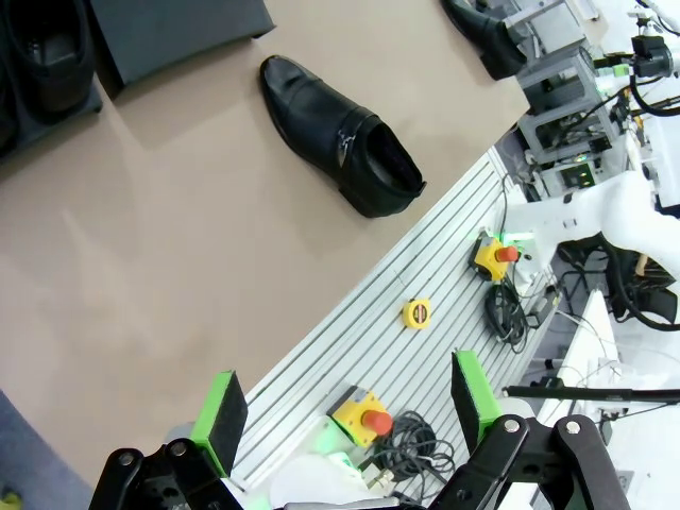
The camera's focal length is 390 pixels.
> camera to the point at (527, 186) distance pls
Seen from the camera, the point at (527, 186) lies at a depth of 249.0 centimeters.
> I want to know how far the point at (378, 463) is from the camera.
As far as I can tell, the point at (378, 463) is 65.5 centimeters from the camera.
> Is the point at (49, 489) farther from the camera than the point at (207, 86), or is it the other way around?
Between the point at (49, 489) and the point at (207, 86), the one lying at greater depth is the point at (49, 489).
